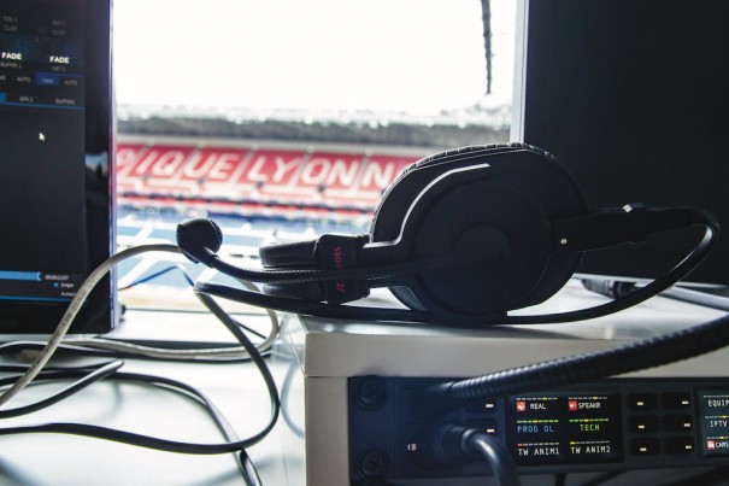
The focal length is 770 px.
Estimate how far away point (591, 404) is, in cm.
34.7
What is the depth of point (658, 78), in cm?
50.6
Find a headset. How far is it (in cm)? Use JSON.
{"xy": [457, 244], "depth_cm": 34.6}
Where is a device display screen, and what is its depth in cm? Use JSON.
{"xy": [564, 428], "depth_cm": 34.4}
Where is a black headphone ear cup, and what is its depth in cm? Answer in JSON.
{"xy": [480, 224], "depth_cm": 34.6}
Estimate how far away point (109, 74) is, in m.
0.519
